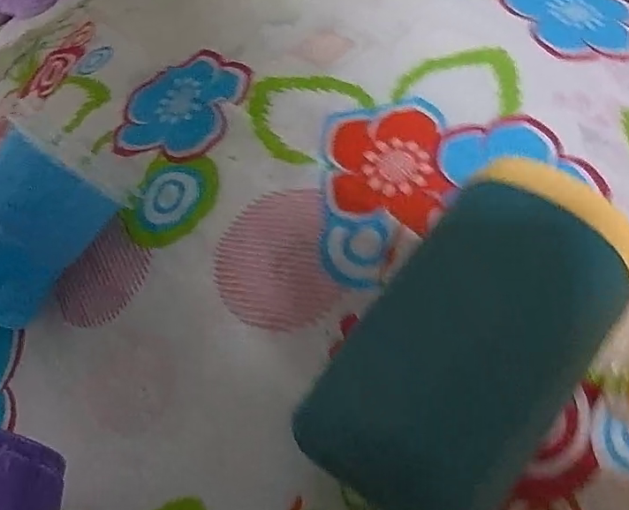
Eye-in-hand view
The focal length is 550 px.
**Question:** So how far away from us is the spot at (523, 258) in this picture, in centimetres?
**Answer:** ~13.9 centimeters

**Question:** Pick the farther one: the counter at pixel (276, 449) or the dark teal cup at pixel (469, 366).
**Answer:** the counter

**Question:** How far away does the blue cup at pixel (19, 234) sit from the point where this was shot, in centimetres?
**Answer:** ~19.9 centimeters

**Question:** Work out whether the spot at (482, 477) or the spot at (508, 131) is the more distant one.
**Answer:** the spot at (508, 131)

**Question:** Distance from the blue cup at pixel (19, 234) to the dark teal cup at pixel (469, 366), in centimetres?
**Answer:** ~17.8 centimeters

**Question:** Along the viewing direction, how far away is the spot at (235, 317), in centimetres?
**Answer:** ~21.0 centimeters

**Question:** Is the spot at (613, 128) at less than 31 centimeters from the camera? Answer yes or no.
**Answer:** yes

